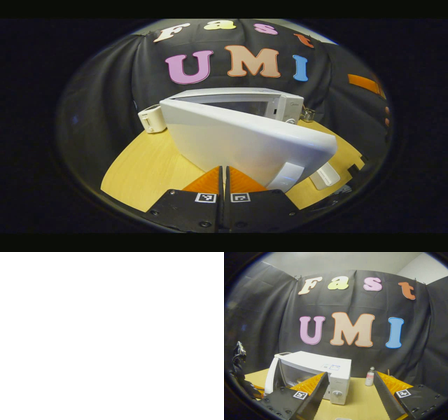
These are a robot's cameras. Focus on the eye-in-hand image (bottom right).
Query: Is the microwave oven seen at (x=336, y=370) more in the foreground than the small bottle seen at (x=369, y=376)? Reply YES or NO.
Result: YES
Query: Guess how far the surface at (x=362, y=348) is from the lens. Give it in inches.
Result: roughly 27.2 in
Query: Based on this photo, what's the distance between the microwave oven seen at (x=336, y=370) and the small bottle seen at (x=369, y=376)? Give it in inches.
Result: roughly 12.8 in
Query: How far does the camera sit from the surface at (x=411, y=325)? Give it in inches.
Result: roughly 21.6 in
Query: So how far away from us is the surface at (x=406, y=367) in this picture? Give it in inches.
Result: roughly 22.4 in
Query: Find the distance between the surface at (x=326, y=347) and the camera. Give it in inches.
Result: roughly 30.4 in
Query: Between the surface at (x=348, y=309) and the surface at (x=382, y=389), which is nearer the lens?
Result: the surface at (x=382, y=389)
